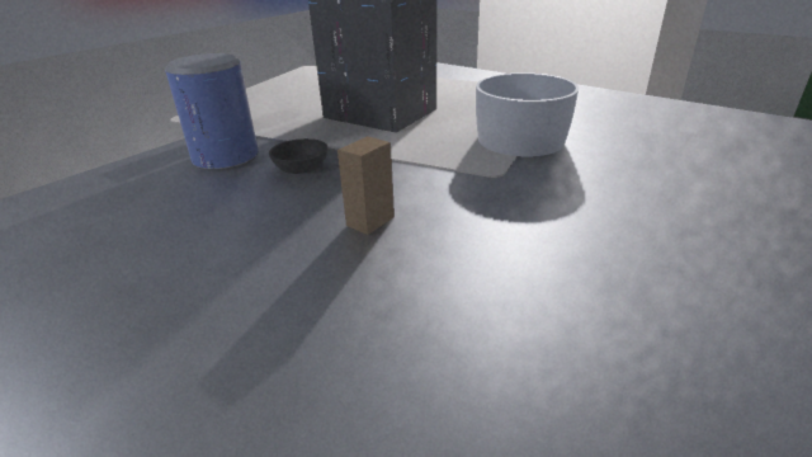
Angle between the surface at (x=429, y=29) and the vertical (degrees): 0 degrees
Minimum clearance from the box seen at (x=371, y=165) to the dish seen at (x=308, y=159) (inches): 4.1 in
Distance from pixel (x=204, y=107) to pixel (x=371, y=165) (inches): 8.6 in
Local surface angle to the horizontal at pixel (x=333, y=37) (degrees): 90 degrees
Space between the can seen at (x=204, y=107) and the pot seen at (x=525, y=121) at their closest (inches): 9.9 in
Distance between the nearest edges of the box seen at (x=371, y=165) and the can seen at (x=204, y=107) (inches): 7.2 in
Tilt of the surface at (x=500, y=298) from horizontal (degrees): 0 degrees
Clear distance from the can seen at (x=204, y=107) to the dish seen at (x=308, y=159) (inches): 1.0 in
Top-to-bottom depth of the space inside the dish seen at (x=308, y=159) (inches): 0.6 in
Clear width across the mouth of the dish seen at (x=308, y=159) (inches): 2.3 in
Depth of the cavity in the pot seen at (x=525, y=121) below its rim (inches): 2.2 in
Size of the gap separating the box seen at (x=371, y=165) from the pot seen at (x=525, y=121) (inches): 6.7 in
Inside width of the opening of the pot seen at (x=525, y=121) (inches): 4.2 in
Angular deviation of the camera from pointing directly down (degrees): 58 degrees
